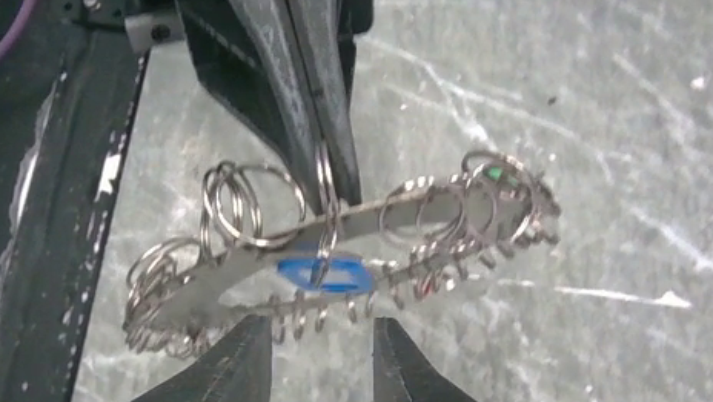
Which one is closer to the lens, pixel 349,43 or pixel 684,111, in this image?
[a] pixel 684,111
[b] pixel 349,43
b
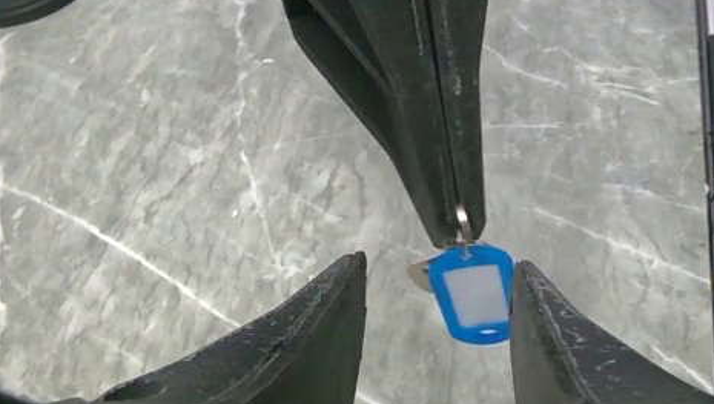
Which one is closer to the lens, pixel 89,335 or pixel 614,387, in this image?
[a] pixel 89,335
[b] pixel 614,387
b
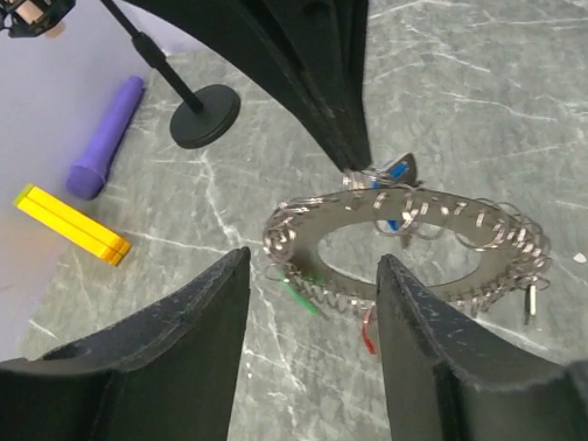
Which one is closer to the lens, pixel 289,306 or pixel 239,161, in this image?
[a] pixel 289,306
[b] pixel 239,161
a
